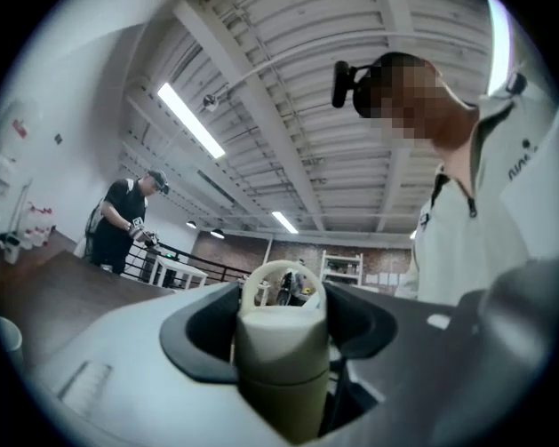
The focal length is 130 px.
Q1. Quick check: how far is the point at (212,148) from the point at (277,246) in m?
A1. 3.48 m.

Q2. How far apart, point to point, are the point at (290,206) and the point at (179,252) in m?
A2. 2.62 m.

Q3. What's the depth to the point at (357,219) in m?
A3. 2.97 m.

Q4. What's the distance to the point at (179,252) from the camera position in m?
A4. 2.12 m.

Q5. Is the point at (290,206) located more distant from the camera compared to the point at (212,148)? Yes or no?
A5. Yes.

